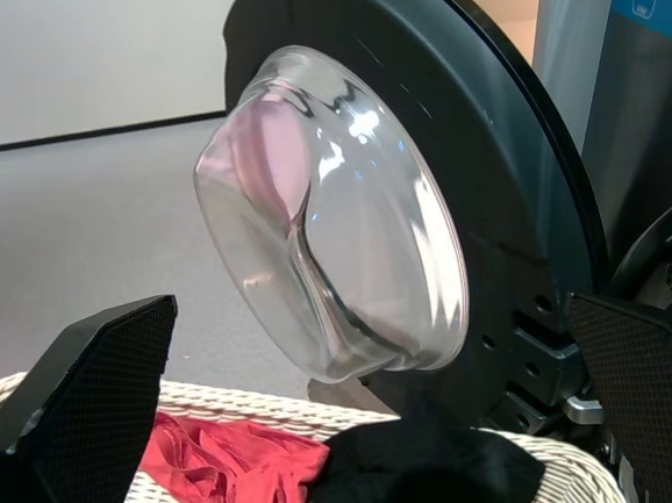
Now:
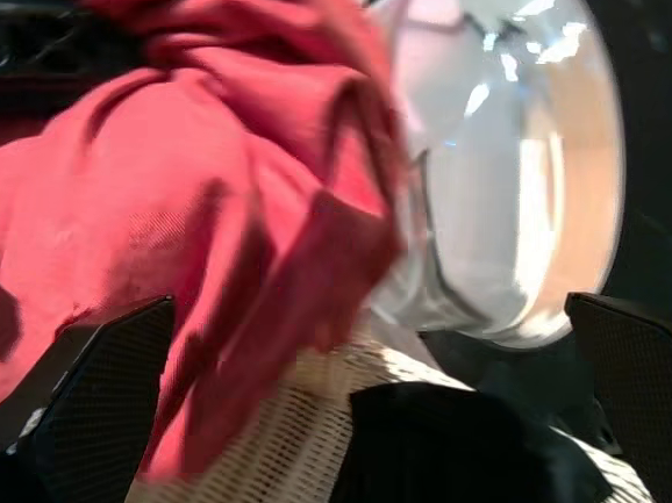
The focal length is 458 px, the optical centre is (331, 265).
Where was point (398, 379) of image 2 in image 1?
[338, 430]
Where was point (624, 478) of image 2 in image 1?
[550, 451]
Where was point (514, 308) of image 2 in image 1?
[419, 335]
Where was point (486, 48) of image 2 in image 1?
[318, 138]
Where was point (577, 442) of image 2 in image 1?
[502, 433]
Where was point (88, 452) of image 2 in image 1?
on the gripper
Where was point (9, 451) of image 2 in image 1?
on the gripper
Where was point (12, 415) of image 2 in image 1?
on the gripper
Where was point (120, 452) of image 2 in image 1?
on the gripper
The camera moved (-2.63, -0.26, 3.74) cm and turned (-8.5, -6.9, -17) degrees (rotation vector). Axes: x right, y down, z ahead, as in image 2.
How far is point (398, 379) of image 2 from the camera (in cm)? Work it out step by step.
Same point in image 1: (338, 430)
Lens distortion: small
With the camera's turn undone = (338, 430) rotated by (8.5, 6.9, 17) degrees = (354, 361)
Shift in x = 354 − 398 = -44 px
Pixels from centre = 354 − 331 = 23 px
Depth = (focal length × move right − pixels from centre × move ahead) ÷ shift = (458 × (-2.63) − 23 × 3.74) ÷ (-44) = (-1204.54 − 86.02) ÷ (-44) = -1290.56 ÷ (-44) = 29.3 cm
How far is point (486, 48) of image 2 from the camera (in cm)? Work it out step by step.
Same point in image 1: (318, 138)
Lens distortion: small
With the camera's turn undone = (318, 138) rotated by (8.5, 6.9, 17) degrees = (424, 71)
Shift in x = 424 − 486 = -62 px
Pixels from centre = 424 − 331 = 93 px
Depth = (focal length × move right − pixels from centre × move ahead) ÷ shift = (458 × (-2.63) − 93 × 3.74) ÷ (-62) = (-1204.54 − 347.82) ÷ (-62) = -1552.36 ÷ (-62) = 25.0 cm
